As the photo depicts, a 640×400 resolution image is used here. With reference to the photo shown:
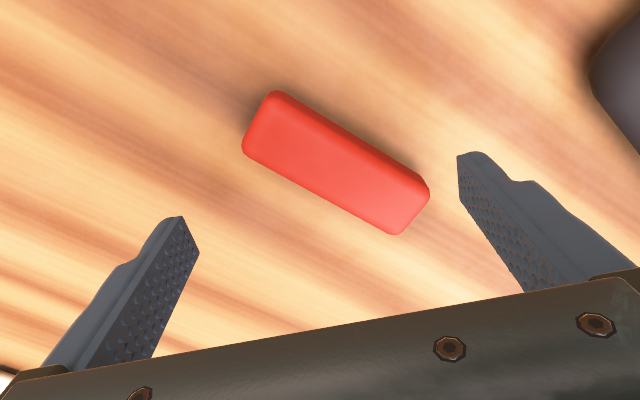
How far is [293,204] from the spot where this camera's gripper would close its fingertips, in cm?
5.2

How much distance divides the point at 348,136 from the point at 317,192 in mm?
29

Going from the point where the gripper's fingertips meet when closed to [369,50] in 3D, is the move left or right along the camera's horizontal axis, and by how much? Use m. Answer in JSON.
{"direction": "right", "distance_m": 0.022}

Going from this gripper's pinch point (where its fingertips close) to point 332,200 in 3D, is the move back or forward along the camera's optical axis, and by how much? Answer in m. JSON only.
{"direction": "forward", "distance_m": 0.023}

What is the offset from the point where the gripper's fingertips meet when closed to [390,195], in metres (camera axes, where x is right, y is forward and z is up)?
(0.033, 0.021, 0.005)

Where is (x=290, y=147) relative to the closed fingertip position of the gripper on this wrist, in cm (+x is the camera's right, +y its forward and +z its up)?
(-1.3, 1.0, 2.6)

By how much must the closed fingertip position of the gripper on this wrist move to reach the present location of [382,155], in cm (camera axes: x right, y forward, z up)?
(3.0, 2.5, 2.4)

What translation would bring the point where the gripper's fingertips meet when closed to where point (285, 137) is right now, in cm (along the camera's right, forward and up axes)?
(-1.5, 0.8, 3.0)

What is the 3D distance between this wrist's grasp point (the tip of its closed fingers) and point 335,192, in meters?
0.02

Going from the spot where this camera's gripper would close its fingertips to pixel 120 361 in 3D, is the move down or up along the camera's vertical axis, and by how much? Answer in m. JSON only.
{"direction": "down", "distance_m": 0.041}

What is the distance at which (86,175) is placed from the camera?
0.20m

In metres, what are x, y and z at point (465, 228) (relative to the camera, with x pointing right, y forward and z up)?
(0.082, 0.211, -0.016)

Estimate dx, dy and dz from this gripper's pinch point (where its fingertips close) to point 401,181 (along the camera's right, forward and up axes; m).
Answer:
(0.037, 0.019, 0.011)

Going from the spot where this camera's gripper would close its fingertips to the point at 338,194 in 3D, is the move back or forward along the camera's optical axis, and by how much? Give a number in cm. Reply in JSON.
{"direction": "forward", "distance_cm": 2.1}

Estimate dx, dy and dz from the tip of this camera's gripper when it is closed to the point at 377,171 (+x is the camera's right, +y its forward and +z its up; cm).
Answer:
(2.6, 1.6, 1.6)

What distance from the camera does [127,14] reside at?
160 mm

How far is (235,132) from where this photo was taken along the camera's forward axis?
0.18 meters

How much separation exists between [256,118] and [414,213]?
85 mm

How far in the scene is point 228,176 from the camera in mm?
195
